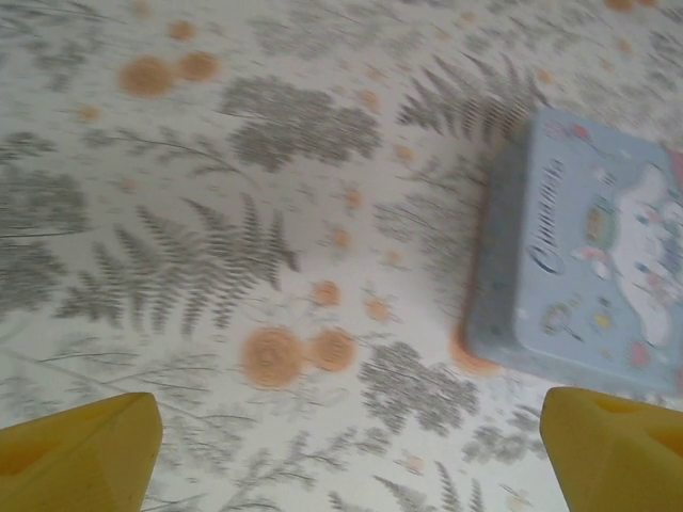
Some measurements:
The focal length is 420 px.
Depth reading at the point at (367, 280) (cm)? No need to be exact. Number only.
30

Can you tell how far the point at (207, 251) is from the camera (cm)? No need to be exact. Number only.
29

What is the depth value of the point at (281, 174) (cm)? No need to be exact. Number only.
32

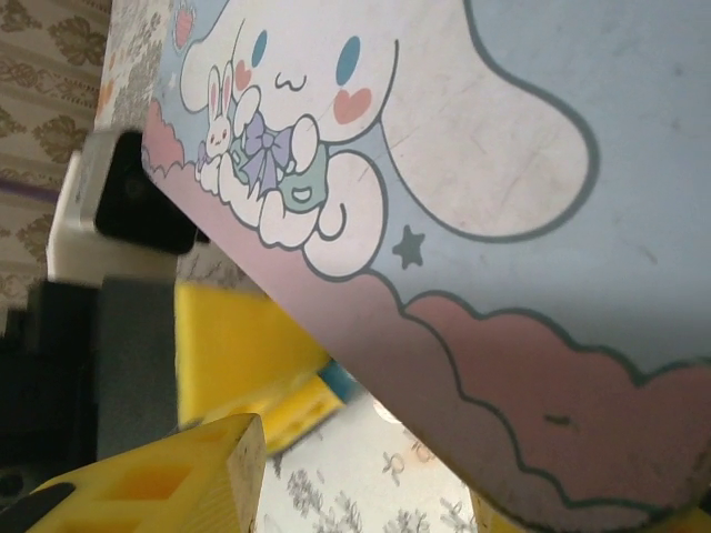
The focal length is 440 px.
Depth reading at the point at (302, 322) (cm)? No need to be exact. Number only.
8

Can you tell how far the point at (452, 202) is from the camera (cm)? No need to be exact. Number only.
6

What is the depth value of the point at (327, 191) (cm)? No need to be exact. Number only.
8

